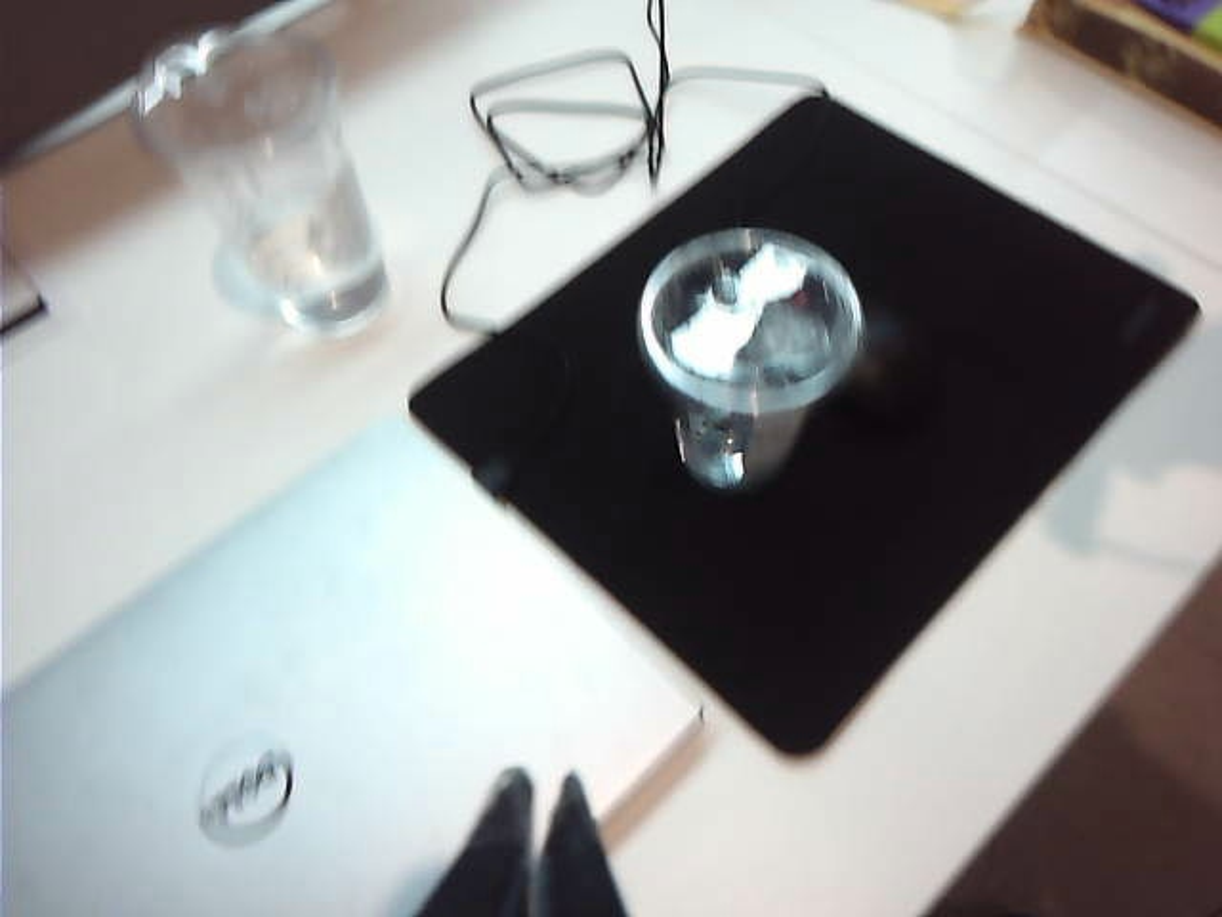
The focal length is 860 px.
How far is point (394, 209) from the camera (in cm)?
55.8
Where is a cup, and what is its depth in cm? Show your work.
Position in the image: (751, 342)
Edge pixels: (663, 384), (862, 311)
Size in pixels = sqrt((862 - 663)^2 + (384 - 311)^2) = 212 px
Real size ≈ 9.2 cm
Depth = focal length * real size / size in pixels = 860 * 9.2 / 212 = 37.3 cm
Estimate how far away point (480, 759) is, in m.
0.369
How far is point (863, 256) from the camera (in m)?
0.523
